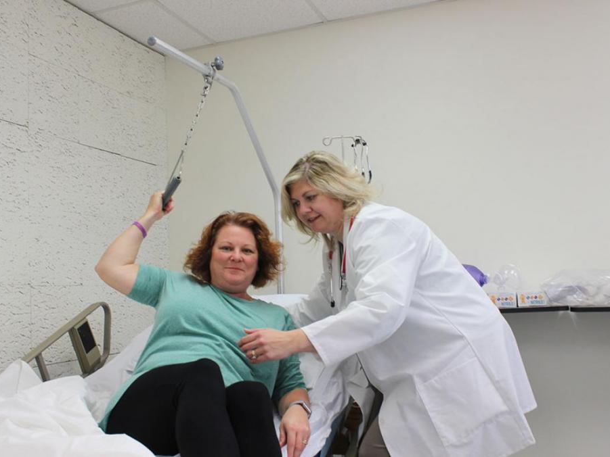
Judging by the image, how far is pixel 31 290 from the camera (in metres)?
2.45

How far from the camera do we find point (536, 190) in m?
2.64

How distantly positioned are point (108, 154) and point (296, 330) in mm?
1795

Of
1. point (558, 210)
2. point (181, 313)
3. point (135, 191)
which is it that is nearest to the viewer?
point (181, 313)

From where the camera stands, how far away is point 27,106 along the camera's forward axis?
251cm

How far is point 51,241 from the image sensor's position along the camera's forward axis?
2.58m

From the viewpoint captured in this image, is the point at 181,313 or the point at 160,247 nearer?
the point at 181,313

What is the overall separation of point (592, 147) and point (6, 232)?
2443mm

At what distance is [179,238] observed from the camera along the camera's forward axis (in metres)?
3.33

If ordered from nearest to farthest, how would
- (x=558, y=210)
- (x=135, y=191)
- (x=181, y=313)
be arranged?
(x=181, y=313) < (x=558, y=210) < (x=135, y=191)

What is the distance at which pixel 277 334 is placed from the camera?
1539 mm

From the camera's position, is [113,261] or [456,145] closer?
[113,261]

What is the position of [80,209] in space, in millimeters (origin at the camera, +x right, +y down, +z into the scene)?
(-1036, -89, 2752)

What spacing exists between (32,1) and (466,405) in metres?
2.39

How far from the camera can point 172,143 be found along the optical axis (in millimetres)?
3406

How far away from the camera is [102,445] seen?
3.94ft

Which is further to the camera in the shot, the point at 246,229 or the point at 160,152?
the point at 160,152

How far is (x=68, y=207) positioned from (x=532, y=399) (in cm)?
205

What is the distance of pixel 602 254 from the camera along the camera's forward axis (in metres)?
2.53

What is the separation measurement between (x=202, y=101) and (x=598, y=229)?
1714 millimetres

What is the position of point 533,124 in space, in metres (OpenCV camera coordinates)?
(1.01, -0.46, 2.66)

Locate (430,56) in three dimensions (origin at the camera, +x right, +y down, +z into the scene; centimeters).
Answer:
(59, -82, 285)

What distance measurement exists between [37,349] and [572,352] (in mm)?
2107
